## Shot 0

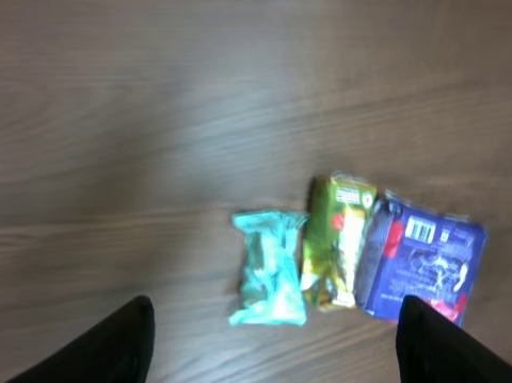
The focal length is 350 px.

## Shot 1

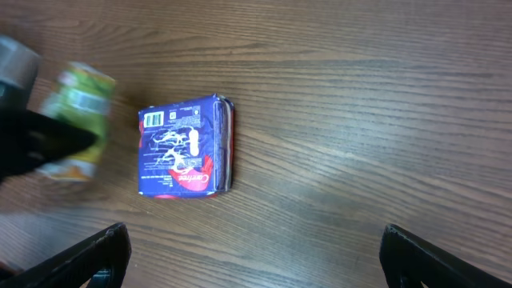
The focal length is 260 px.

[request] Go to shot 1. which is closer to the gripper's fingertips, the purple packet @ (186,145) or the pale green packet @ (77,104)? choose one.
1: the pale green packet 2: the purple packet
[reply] 2
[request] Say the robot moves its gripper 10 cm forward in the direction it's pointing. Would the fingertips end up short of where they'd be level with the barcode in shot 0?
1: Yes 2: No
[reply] 1
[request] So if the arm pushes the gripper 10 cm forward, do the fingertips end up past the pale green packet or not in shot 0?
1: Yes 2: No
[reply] 2
